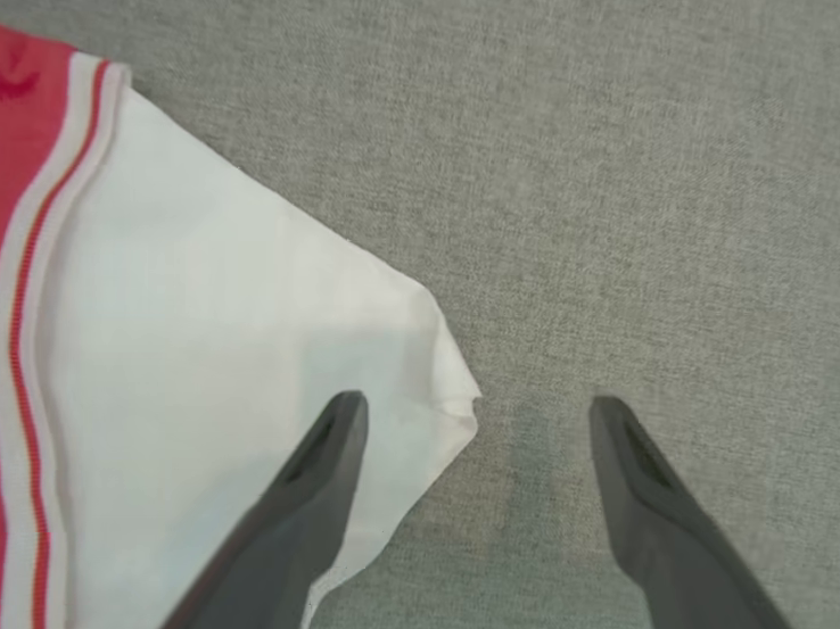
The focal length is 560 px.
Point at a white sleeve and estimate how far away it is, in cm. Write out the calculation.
Location: (231, 315)
Edge pixels: (69, 601), (323, 226)
Size in pixels = sqrt((323 - 69)**2 + (601 - 226)**2) = 453 px
Real size ~ 11.8 cm
Depth = focal length * real size / size in pixels = 560 * 11.8 / 453 = 14.6 cm
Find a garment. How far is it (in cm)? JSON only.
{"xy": [54, 329], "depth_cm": 13.9}
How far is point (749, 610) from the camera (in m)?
0.065
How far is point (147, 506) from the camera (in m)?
0.142
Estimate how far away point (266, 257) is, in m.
0.142
